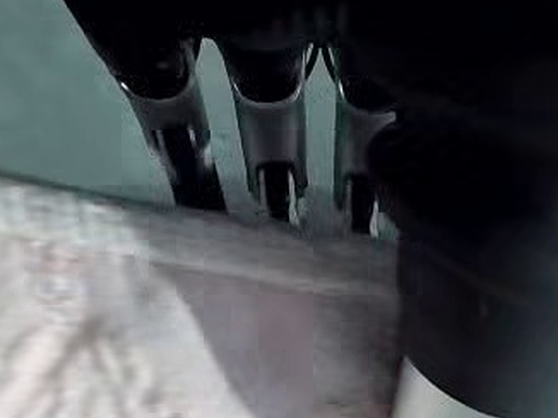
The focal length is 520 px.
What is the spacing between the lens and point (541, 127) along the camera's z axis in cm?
4.9

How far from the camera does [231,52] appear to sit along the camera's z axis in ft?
0.415

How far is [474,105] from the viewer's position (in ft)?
0.174

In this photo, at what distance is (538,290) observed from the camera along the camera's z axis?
0.057 m

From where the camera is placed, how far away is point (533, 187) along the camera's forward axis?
0.167ft

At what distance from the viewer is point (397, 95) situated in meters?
0.062

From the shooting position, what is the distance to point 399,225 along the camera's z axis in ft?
0.231

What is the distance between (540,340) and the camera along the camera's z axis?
6.9cm

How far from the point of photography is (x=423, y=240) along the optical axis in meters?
0.064
